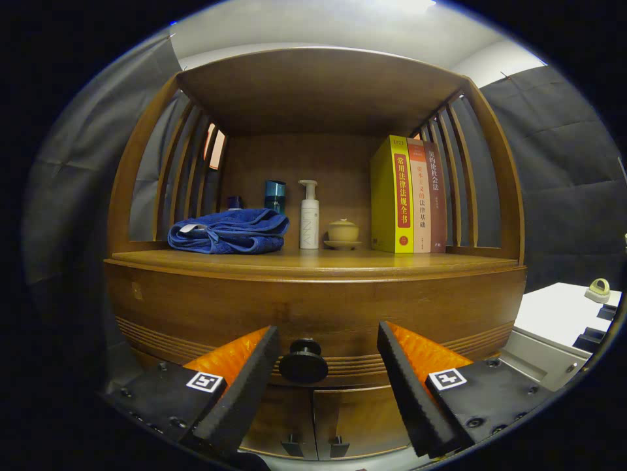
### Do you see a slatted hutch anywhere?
Yes.

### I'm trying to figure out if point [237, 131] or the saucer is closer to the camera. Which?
The saucer.

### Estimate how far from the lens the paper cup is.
No paper cup visible.

